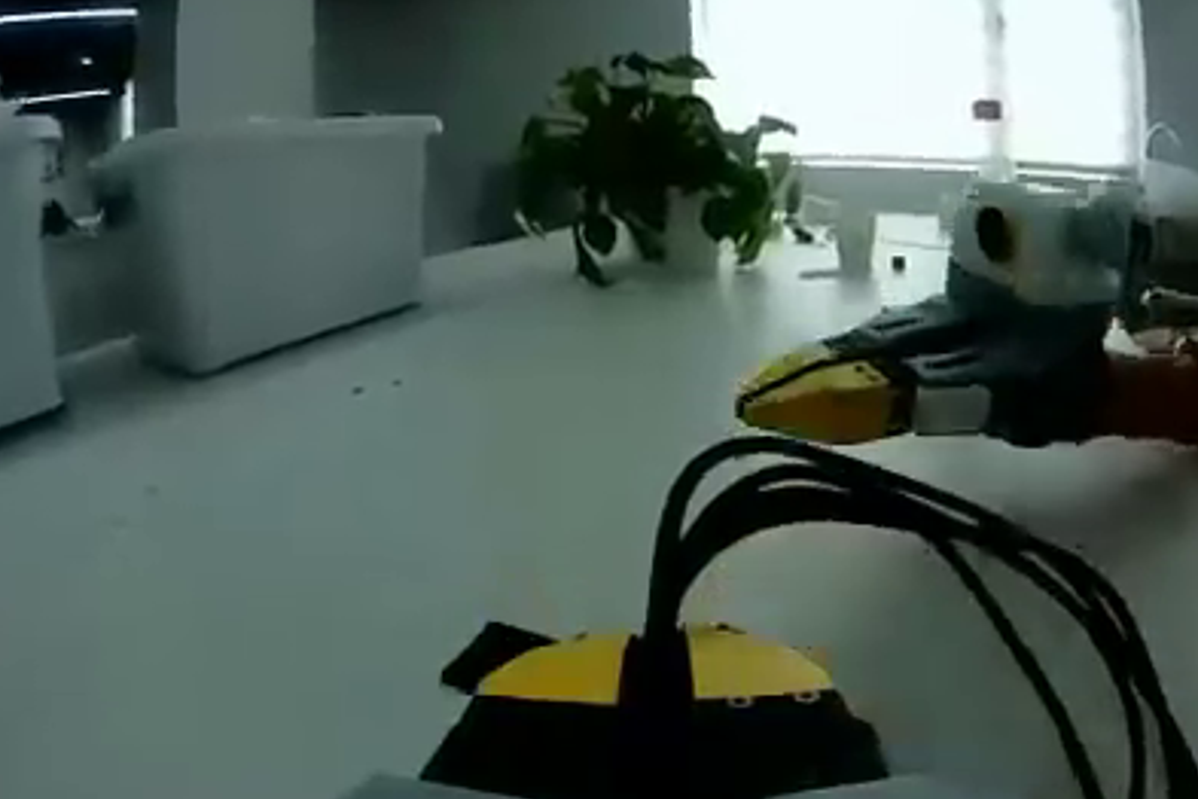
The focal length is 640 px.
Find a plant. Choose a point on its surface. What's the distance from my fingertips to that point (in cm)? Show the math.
Where the fingertips would meet: at (646, 564), depth: about 12.4 cm
Plant: at (626, 138), depth: about 84.5 cm
Forward = object depth - fingertip depth = 84.5 - 12.4 = 72.1 cm
Right of the fingertips: about -4.2 cm
Down from the fingertips: about -28.9 cm
Straight-line distance = sqrt(forward^2 + right^2 + down^2) = sqrt(72.1^2 + (-4.2)^2 + (-28.9)^2) = 77.8 cm
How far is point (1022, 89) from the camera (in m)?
1.892
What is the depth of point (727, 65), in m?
2.419
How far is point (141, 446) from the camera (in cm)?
35.4
